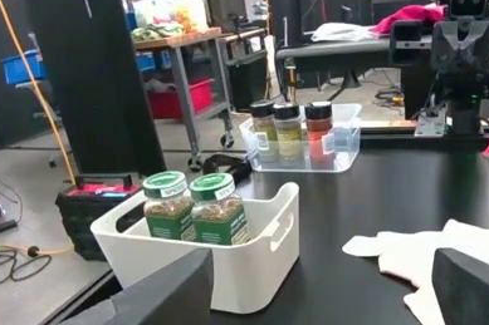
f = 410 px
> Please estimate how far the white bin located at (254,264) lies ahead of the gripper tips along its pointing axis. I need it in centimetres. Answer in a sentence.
Only counting the approach direction, the white bin located at (254,264) is forward of the fingertip plane by 22.1 cm.
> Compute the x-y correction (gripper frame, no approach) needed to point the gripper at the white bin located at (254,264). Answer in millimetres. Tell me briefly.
It's 40 mm left and 127 mm down.
